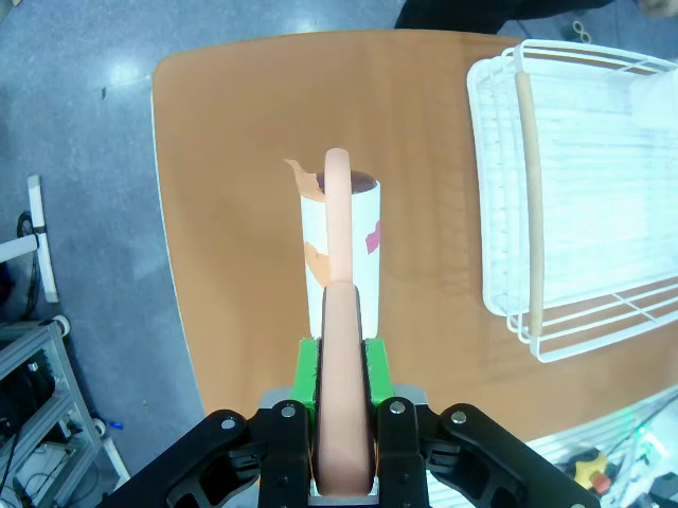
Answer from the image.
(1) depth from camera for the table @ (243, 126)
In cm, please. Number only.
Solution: 39.6
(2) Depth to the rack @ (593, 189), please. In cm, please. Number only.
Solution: 43.6
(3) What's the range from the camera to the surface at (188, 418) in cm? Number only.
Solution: 135.2
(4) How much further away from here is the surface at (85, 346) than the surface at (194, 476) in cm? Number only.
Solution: 117.9
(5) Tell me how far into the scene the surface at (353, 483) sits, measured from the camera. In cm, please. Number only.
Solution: 9.2
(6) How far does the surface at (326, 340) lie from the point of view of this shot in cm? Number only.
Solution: 13.6
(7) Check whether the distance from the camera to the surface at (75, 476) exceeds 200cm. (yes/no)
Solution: no
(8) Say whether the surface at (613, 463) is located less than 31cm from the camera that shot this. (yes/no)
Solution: no
